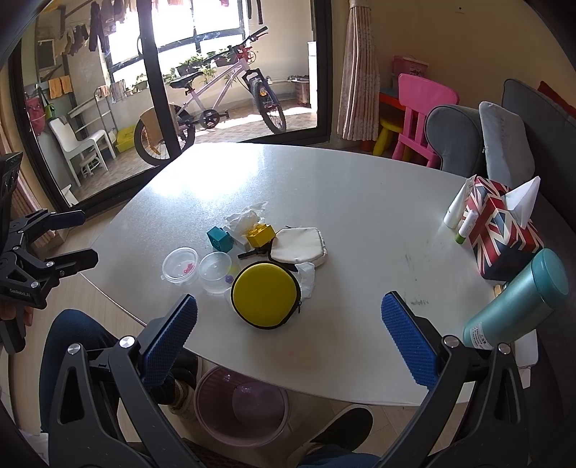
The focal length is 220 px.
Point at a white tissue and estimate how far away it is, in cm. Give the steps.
Location: (305, 278)
Edge pixels: (304, 263), (306, 298)
Size in the image = sqrt((306 - 304)^2 + (298 - 263)^2) = 35 px
Actual size ≈ 4.3 cm
Depth = focal length * actual size / size in the image = 220 * 4.3 / 35 = 27.0 cm
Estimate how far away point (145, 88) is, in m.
1.912
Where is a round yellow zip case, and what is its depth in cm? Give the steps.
Location: (265, 293)
Edge pixels: (240, 273), (290, 316)
Size in the image = sqrt((290 - 240)^2 + (316 - 273)^2) = 66 px
Actual size ≈ 7.6 cm
Depth = focal length * actual size / size in the image = 220 * 7.6 / 66 = 25.3 cm
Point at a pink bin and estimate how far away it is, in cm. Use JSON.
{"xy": [241, 410], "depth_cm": 47.3}
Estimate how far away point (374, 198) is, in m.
0.405
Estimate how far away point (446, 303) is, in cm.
24.3
